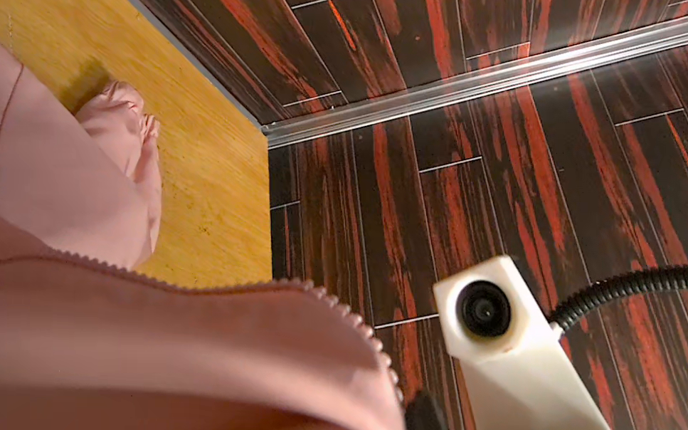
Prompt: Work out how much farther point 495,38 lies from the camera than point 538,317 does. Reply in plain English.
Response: The front-to-back separation from point 538,317 back to point 495,38 is 543 mm.

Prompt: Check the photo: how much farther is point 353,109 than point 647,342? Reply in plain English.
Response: Point 353,109 is more remote from the camera than point 647,342 by 216 mm.

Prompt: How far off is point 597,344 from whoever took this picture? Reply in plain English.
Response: The estimated depth of point 597,344 from the camera is 677 mm.

